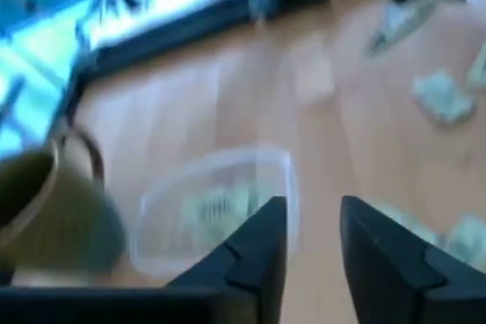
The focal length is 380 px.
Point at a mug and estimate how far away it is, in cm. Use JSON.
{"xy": [37, 221], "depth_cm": 27.9}
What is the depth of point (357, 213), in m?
0.095
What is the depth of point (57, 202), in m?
0.287
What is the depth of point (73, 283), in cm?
38.3
